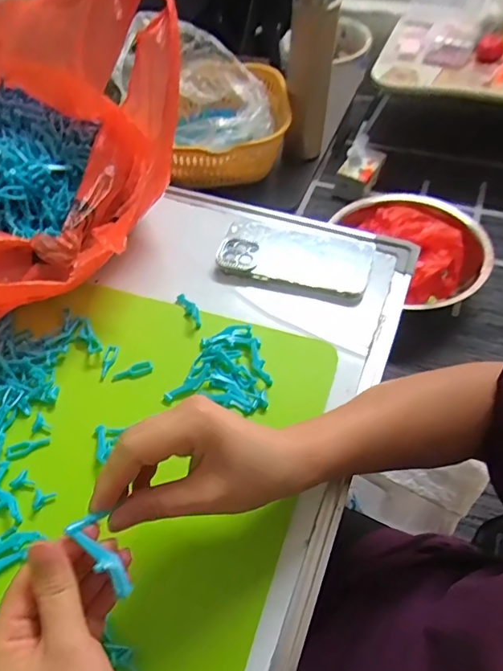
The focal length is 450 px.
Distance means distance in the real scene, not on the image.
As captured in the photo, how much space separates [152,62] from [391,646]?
55.4 centimetres

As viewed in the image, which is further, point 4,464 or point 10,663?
point 4,464

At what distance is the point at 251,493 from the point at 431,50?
1333mm

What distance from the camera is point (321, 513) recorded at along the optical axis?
1.116ft

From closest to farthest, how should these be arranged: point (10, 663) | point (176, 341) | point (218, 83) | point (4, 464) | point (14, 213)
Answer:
1. point (10, 663)
2. point (4, 464)
3. point (176, 341)
4. point (14, 213)
5. point (218, 83)

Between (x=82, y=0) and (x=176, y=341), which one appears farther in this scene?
(x=82, y=0)

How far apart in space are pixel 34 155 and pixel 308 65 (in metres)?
0.39

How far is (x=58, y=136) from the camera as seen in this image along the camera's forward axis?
55.6cm

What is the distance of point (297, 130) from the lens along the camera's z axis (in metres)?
0.79

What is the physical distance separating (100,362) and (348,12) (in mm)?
1309

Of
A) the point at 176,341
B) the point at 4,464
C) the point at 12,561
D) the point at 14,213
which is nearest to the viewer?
the point at 12,561

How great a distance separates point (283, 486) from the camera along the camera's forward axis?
0.28 m

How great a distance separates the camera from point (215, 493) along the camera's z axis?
25.1 centimetres

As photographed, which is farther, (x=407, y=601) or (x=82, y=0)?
(x=82, y=0)

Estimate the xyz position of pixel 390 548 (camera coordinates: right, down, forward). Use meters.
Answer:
(0.144, 0.233, 0.446)

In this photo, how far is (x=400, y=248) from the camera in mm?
544

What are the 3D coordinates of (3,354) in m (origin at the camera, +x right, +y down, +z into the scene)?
(-0.240, 0.027, 0.417)

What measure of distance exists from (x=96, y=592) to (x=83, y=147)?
47.8 centimetres

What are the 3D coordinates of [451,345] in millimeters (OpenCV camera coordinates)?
(427, 54, 1050)

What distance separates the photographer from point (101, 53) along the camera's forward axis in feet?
1.76

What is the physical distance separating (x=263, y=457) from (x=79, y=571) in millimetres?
134

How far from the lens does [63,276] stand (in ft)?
1.44

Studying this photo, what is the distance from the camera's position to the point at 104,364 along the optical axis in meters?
0.43
